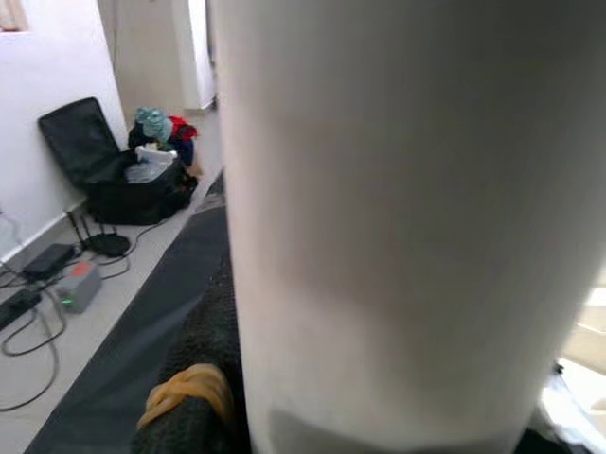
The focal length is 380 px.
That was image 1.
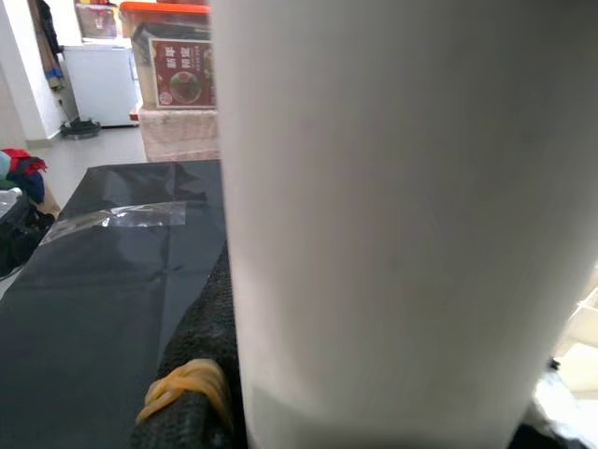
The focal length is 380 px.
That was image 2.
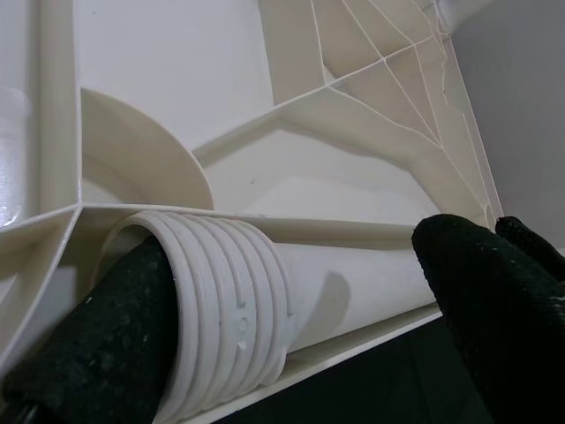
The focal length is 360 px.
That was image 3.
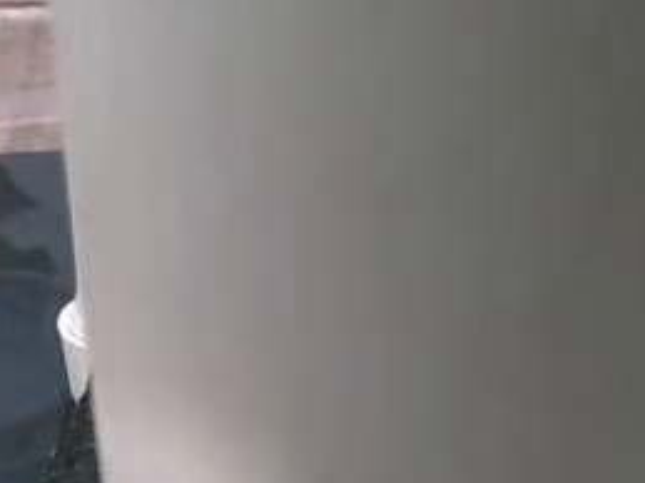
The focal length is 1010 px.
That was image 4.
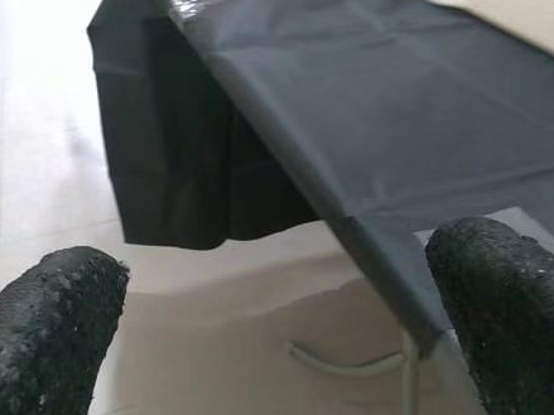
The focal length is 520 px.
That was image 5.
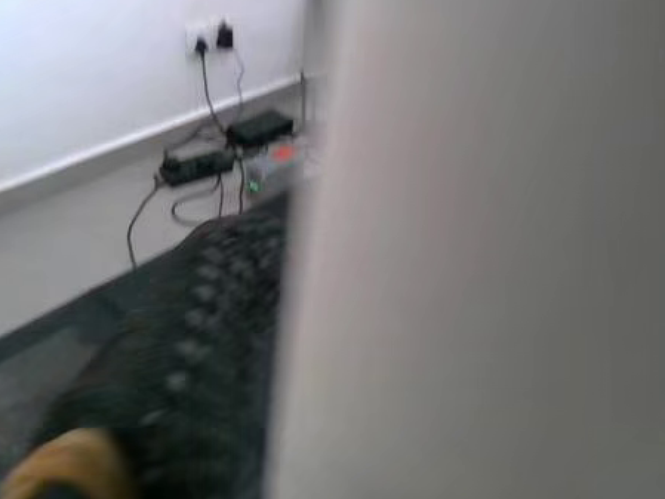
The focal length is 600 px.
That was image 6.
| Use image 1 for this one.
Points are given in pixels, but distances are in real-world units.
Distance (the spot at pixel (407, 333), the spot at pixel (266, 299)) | 2 cm. |
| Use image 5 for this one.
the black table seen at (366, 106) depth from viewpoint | 30 cm. |
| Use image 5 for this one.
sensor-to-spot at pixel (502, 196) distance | 24 cm. |
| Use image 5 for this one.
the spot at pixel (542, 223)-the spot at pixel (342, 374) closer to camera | The spot at pixel (542, 223). |
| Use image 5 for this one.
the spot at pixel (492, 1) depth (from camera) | 42 cm. |
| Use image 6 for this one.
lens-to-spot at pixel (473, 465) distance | 6 cm. |
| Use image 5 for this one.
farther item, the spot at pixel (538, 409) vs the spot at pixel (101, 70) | The spot at pixel (101, 70). |
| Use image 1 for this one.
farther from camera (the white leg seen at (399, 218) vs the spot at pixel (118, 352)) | The spot at pixel (118, 352). |
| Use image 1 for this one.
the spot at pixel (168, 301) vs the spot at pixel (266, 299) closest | The spot at pixel (266, 299). |
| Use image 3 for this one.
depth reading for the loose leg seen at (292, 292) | 9 cm. |
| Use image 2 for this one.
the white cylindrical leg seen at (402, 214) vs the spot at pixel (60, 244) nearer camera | The white cylindrical leg seen at (402, 214). |
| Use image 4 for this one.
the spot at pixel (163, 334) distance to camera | 6 cm. |
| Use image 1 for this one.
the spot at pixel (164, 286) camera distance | 36 cm. |
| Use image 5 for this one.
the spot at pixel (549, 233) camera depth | 22 cm. |
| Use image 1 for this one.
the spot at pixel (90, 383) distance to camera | 27 cm. |
